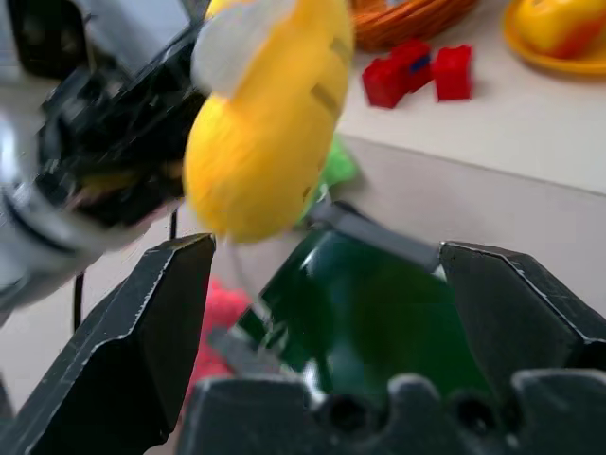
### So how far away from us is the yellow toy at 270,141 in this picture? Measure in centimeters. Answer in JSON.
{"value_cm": 10.5}

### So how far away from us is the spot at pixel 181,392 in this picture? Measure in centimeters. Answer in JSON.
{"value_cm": 7.3}

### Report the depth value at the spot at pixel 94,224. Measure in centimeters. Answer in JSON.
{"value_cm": 14.6}

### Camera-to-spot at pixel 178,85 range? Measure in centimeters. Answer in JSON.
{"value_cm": 12.0}

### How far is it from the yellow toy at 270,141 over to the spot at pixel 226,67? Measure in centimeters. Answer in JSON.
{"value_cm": 2.3}

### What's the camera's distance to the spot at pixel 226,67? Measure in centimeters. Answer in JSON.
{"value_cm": 10.1}

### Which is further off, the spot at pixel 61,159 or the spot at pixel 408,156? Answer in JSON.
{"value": "spot at pixel 408,156"}

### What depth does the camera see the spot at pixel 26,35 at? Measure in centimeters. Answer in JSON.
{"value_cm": 14.0}

